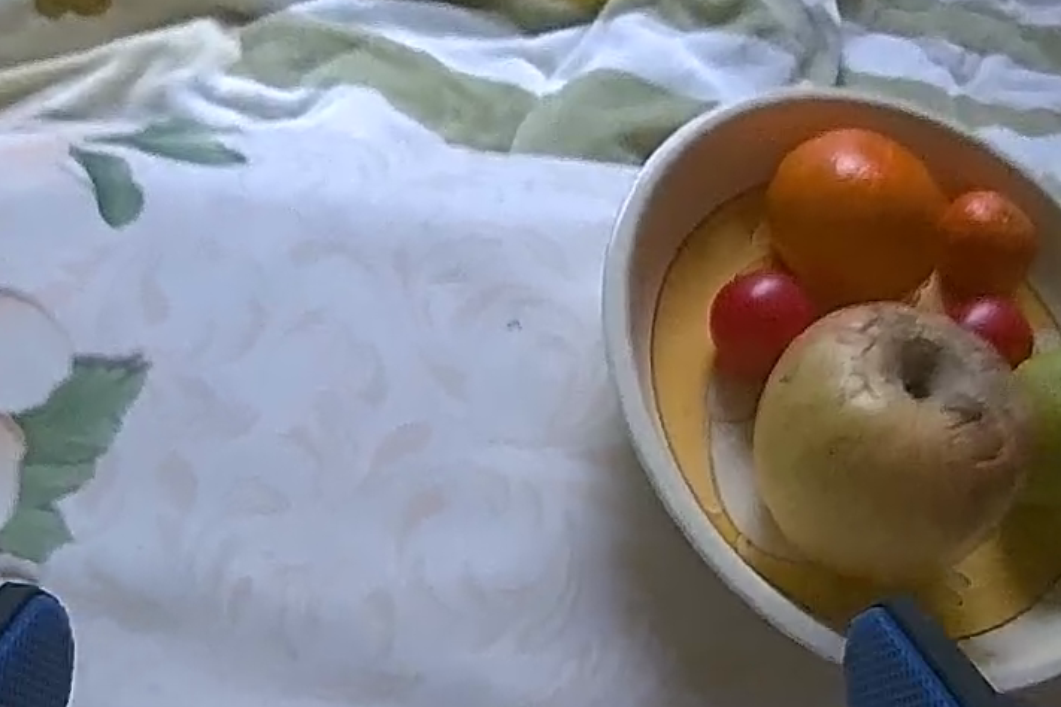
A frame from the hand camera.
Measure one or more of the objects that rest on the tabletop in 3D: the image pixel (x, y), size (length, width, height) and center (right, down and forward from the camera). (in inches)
brown round fruit: [890, 442]; [2.4, 2.4, 2.7]; [3.3, 1.2, 8.8] in

